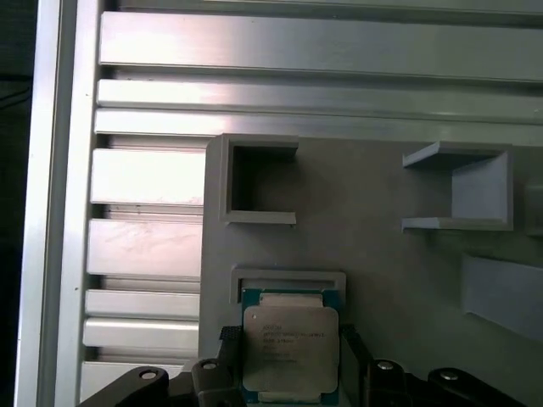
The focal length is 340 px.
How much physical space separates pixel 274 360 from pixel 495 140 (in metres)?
0.170

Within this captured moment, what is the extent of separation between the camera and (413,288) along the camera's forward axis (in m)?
0.181

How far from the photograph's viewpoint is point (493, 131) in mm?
190

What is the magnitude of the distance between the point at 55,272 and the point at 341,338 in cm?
15.9

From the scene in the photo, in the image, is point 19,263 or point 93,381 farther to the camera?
point 19,263

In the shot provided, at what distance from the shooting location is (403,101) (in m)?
0.191

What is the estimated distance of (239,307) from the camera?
0.177 metres

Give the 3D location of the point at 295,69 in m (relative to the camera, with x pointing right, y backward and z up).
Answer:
(0.015, -0.191, 0.078)

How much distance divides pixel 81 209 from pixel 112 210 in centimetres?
1.6

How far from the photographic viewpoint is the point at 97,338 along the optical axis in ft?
0.612

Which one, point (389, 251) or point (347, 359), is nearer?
point (347, 359)

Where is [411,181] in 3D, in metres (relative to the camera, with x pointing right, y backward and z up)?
(0.077, -0.183, 0.014)

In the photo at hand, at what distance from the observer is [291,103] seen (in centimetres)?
19.1

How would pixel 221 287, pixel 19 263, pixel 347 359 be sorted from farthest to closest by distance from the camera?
pixel 19 263 → pixel 221 287 → pixel 347 359

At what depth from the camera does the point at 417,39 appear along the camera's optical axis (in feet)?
0.630

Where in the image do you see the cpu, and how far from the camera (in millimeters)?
(290,348), 148 millimeters

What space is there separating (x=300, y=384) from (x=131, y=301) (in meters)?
0.102

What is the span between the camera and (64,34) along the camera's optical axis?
7.55 inches
